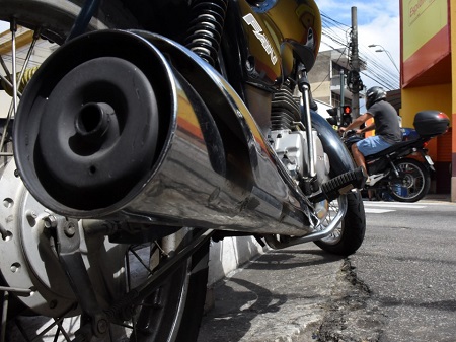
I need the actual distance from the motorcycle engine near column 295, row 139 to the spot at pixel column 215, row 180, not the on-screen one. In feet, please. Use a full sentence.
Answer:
The direct distance between the motorcycle engine near column 295, row 139 and the spot at pixel column 215, row 180 works out to 3.8 feet.
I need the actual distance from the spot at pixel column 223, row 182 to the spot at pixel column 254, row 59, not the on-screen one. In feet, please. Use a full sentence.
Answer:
The direct distance between the spot at pixel column 223, row 182 and the spot at pixel column 254, row 59 works out to 2.6 feet.
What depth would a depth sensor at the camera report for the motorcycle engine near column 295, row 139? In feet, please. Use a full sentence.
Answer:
Along the camera's viewing axis, the motorcycle engine near column 295, row 139 is 10.3 feet out.
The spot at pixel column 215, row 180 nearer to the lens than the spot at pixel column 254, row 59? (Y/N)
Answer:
Y
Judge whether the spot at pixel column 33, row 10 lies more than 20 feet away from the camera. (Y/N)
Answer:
N
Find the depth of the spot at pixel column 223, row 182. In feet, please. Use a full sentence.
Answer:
The spot at pixel column 223, row 182 sits 6.8 feet from the camera.
